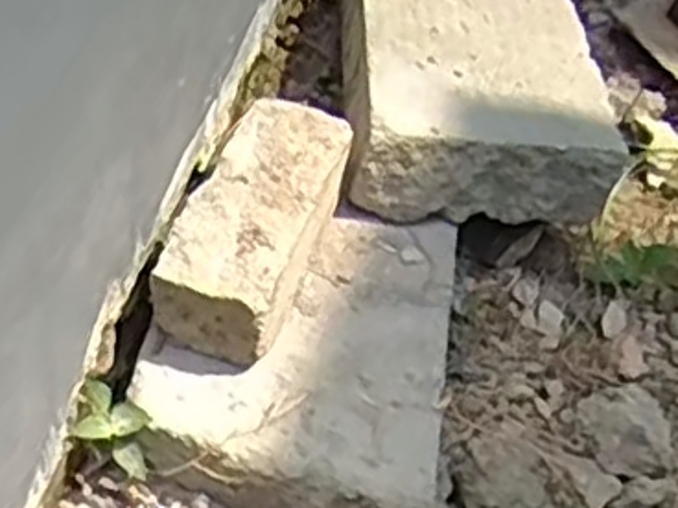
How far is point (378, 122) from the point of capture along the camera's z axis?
0.778m

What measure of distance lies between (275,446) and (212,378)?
6.1cm

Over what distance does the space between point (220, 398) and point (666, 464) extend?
32.2 cm

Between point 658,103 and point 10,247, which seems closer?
point 10,247

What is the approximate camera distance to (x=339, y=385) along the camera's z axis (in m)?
0.703

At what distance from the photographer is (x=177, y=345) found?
69.4 centimetres

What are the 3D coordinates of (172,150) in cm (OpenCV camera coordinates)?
(-11.2, -7.0, 72.5)

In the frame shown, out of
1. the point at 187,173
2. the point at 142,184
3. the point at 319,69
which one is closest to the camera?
the point at 142,184

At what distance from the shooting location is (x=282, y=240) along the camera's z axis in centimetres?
68.3

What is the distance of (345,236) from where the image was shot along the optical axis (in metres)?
0.806

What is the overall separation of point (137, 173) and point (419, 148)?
8.85 inches

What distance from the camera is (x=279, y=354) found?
0.715 metres

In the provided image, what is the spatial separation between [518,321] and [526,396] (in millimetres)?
75

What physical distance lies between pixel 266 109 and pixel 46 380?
280mm

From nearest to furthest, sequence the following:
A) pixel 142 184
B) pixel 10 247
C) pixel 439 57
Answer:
pixel 10 247 → pixel 142 184 → pixel 439 57

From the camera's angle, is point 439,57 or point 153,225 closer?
point 153,225

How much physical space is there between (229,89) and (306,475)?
31.7 centimetres

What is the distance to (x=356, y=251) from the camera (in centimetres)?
79.6

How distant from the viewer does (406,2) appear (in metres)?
0.938

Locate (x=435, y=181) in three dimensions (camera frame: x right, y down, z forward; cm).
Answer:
(7.1, -5.4, 80.9)

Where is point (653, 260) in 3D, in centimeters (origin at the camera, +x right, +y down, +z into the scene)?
(25.9, 0.5, 92.9)

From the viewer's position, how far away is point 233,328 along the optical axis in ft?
2.183

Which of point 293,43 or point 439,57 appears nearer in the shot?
point 439,57
